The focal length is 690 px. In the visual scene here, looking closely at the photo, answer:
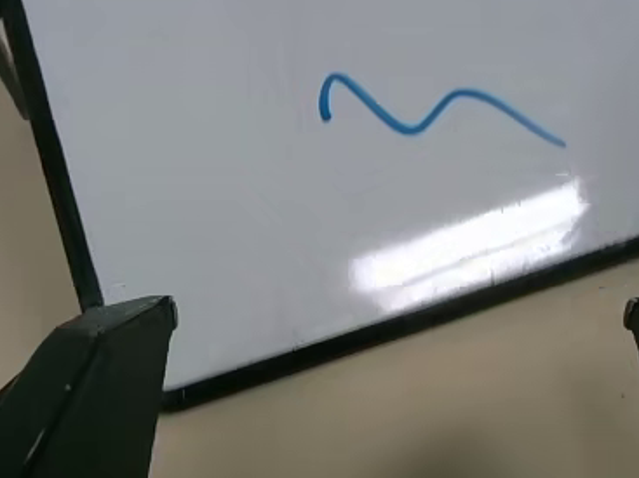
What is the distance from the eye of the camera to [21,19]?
16.9cm

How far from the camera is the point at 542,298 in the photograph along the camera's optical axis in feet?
0.557

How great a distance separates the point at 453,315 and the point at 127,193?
80 mm

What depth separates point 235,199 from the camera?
0.161 metres

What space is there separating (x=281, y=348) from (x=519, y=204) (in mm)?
71

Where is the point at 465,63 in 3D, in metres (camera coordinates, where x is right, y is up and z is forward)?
(0.039, 0.047, 0.185)

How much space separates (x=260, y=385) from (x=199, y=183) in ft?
0.160

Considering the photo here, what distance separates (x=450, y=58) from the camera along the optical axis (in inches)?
7.27

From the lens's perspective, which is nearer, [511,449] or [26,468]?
[26,468]

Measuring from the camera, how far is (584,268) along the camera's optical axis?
169 millimetres

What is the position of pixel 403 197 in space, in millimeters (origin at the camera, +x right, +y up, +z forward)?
(20, 10, 167)

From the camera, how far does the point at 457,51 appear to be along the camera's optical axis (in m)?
0.186

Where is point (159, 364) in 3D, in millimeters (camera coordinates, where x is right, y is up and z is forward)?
(-23, -18, 99)

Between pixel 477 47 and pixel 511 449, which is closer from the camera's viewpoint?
pixel 511 449

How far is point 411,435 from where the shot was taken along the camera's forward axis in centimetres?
14.4

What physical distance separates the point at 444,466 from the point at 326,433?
0.026 m

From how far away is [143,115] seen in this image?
6.52 inches

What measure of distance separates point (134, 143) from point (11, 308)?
6.0 centimetres

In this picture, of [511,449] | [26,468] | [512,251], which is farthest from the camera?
[512,251]

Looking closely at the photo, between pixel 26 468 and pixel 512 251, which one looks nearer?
pixel 26 468

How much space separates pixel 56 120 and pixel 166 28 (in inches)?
1.43

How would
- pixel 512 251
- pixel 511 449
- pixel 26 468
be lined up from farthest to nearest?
pixel 512 251
pixel 511 449
pixel 26 468

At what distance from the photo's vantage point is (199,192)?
161 millimetres
